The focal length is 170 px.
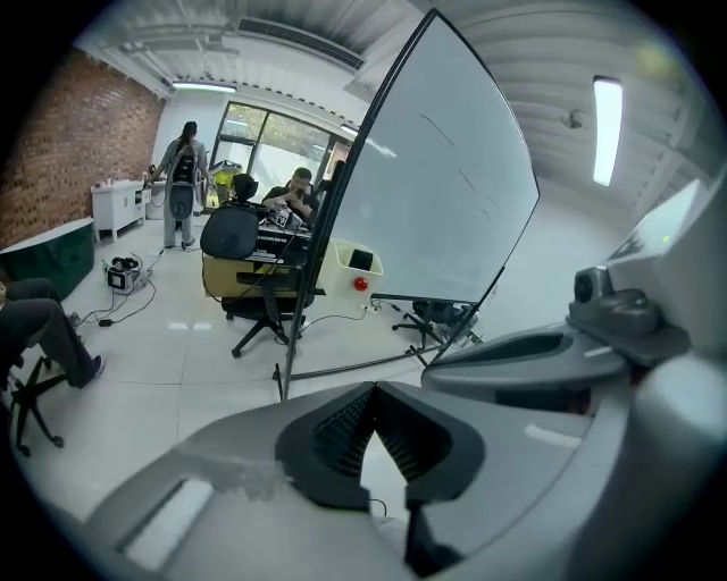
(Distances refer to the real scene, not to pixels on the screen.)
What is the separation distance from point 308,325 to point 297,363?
406 mm

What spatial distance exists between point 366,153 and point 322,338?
1.33 meters

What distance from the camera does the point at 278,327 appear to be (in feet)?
3.54

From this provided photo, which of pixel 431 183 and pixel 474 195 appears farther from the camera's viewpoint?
pixel 474 195

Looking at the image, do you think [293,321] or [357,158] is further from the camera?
[293,321]

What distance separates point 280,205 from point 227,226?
313mm

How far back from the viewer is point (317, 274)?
417 millimetres

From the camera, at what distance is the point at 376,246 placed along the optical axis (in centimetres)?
45.9

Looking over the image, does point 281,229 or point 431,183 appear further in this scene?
point 281,229

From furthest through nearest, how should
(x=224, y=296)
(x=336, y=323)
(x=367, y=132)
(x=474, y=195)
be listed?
(x=336, y=323), (x=224, y=296), (x=474, y=195), (x=367, y=132)

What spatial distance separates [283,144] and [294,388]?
12.257 feet

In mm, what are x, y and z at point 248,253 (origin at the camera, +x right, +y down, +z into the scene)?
(-484, -151, 618)

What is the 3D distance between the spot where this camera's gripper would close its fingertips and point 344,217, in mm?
344

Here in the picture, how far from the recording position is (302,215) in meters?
1.45

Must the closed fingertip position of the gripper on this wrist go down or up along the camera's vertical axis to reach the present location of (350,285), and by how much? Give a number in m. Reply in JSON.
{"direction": "up", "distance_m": 0.064}

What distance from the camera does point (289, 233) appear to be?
80.1cm

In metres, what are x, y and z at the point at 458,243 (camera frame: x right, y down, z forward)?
(0.355, -0.181, 0.602)

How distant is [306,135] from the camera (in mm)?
2478

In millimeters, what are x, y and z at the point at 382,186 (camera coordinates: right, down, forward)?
(38, -243, 364)

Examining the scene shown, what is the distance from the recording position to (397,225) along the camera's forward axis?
44.6 centimetres

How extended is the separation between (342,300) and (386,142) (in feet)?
1.20

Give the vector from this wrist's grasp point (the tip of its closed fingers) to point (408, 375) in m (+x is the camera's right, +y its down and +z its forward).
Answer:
(0.379, 0.723, 1.338)

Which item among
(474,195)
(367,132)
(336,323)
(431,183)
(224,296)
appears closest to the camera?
(367,132)

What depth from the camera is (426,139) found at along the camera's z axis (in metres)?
0.32

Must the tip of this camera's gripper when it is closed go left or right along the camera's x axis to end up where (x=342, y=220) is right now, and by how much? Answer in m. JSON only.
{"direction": "left", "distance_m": 0.061}

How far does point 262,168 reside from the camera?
243.5cm

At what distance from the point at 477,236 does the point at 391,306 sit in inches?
67.37
